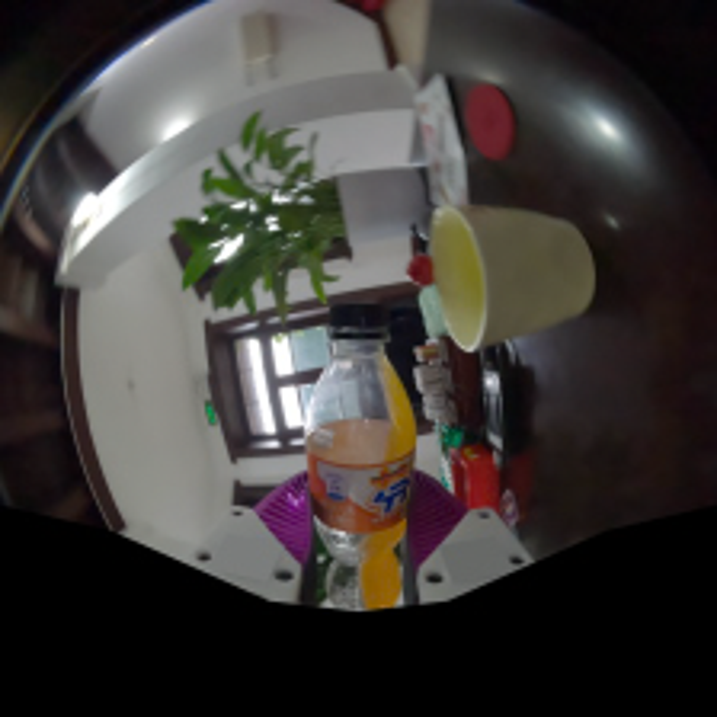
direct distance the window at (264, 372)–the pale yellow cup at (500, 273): 3.90m
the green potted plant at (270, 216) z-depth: 0.52m
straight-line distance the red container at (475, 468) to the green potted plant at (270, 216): 0.60m
